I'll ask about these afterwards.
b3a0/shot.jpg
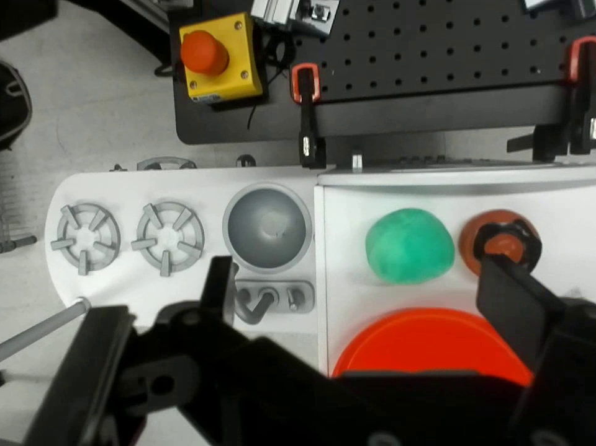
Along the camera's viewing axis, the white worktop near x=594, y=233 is 381 mm out.
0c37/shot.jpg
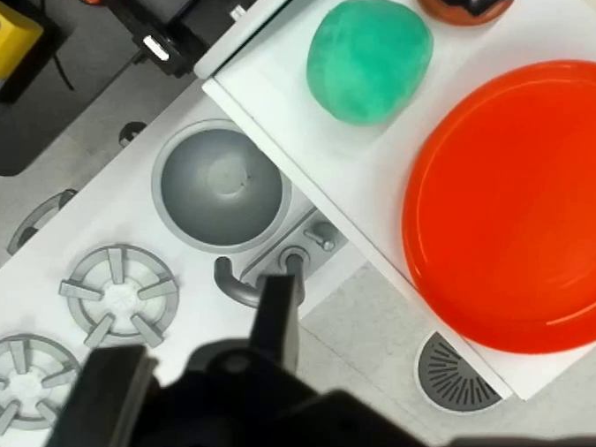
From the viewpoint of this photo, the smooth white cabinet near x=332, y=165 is 391 mm away.
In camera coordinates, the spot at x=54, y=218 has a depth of 802 mm.
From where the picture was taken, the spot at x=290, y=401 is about 101 mm away.
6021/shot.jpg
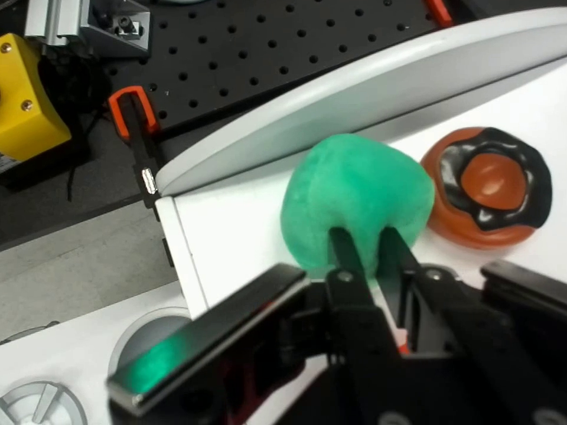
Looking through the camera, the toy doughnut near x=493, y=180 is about 194 mm away.
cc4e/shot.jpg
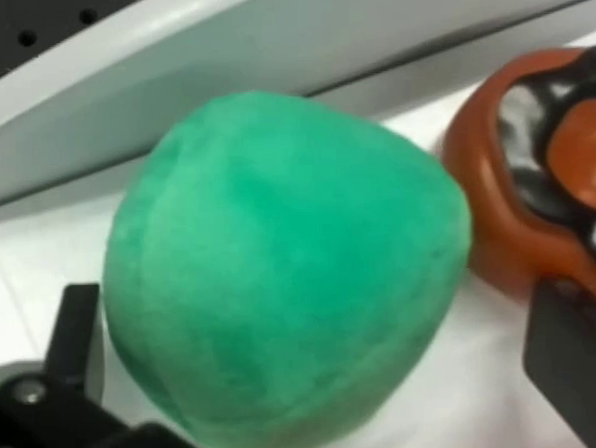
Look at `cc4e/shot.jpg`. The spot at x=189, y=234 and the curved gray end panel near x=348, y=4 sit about 66 mm from each other.
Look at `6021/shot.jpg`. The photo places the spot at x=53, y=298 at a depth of 1052 mm.
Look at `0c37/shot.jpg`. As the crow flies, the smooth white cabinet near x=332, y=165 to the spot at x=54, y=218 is 515 mm.
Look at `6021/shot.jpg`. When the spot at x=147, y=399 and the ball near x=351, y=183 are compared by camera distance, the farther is the ball near x=351, y=183.
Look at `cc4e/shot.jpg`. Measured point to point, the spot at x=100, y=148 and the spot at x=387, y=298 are 82 mm apart.
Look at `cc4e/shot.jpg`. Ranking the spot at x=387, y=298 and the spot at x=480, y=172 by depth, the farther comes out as the spot at x=480, y=172.
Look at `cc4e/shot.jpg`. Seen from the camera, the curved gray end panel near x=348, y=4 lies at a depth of 164 mm.
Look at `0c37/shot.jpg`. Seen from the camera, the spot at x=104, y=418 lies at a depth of 101 mm.
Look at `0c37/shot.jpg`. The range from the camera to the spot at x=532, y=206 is 392 mm.
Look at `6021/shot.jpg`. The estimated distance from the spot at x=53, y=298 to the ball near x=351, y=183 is 1079 mm.
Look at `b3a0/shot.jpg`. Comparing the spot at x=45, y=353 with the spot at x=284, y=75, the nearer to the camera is the spot at x=284, y=75.
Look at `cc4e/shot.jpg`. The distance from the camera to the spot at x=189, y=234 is 126 mm.
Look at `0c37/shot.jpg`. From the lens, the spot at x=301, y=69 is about 375 mm away.
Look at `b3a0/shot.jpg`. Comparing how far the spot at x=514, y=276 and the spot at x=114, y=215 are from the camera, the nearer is the spot at x=514, y=276.
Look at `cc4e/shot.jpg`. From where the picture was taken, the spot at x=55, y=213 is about 179 mm away.
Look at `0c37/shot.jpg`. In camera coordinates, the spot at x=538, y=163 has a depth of 384 mm.
